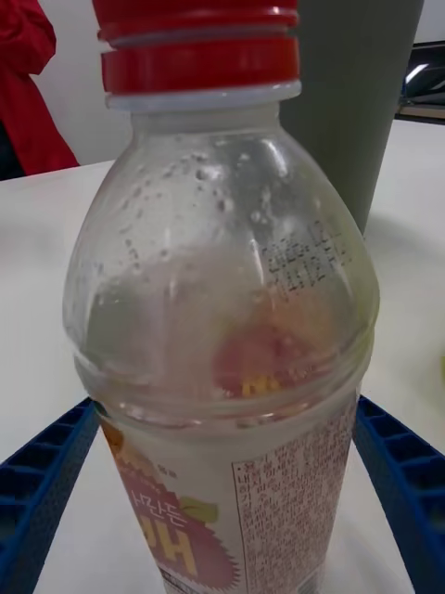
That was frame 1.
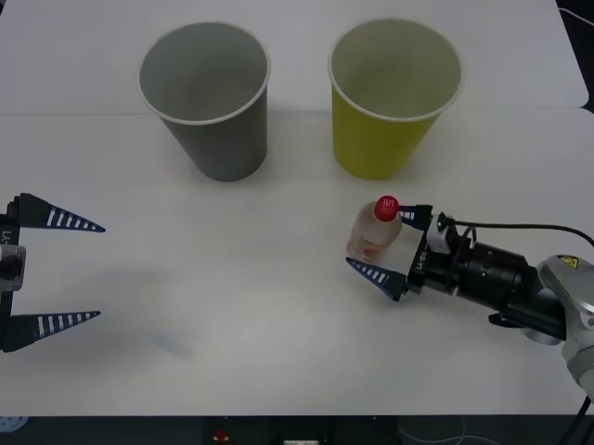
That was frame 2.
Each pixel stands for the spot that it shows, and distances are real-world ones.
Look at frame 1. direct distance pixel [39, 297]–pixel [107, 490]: 23.5 cm.
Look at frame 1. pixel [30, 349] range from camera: 29.4 cm.
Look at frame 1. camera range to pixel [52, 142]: 113.7 cm.
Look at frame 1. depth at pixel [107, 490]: 19.2 cm.
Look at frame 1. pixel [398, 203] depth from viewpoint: 51.4 cm.
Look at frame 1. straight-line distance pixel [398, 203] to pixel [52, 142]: 106.1 cm.
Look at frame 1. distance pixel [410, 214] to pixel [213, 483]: 50.2 cm.
